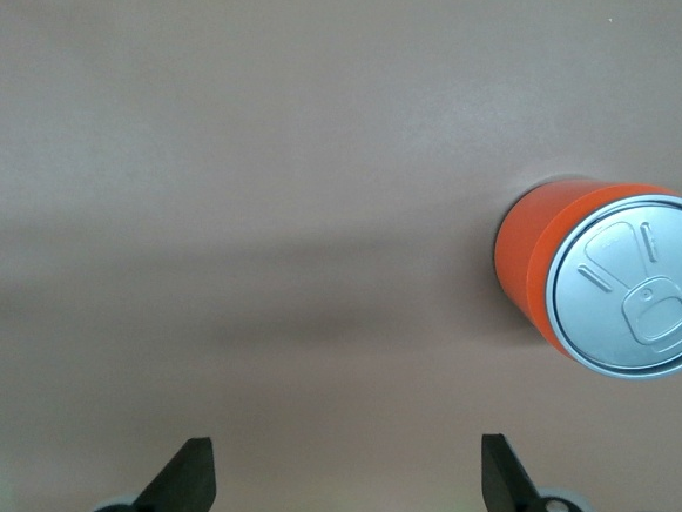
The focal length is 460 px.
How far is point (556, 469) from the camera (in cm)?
65.6
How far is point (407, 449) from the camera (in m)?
0.67
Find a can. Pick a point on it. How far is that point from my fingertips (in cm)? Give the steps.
Where the fingertips would meet: at (348, 442), depth ≈ 16.4 cm
Can: at (625, 271), depth ≈ 38.5 cm
Forward = object depth - fingertip depth = 38.5 - 16.4 = 22.1 cm
Right of the fingertips ≈ 22.1 cm
Down from the fingertips ≈ -6.4 cm
Distance = √(forward² + right² + down²) = √(22.1² + 22.1² + (-6.4)²) = 31.9 cm
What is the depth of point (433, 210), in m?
0.59
